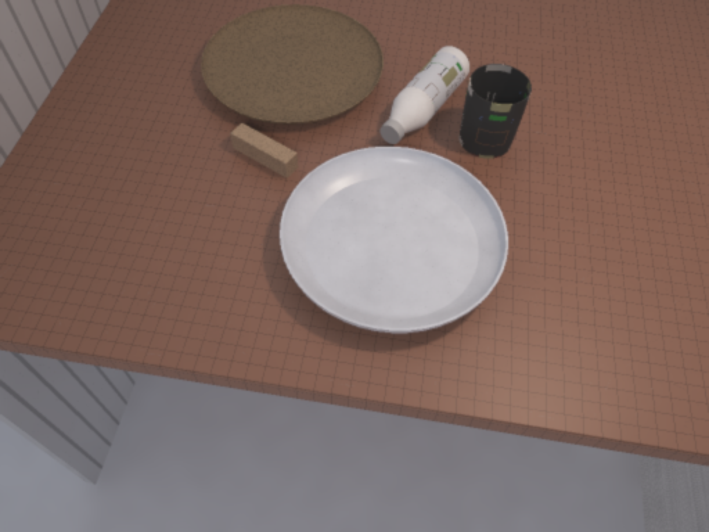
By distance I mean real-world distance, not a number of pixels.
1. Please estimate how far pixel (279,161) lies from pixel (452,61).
28.6 centimetres
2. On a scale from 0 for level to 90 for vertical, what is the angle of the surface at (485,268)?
31 deg
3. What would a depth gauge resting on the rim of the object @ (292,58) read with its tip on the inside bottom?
2.1 centimetres
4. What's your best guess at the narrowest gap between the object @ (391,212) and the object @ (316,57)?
8.1 centimetres
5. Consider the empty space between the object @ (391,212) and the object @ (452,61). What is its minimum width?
2.1 centimetres
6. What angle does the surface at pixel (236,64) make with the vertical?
84 deg
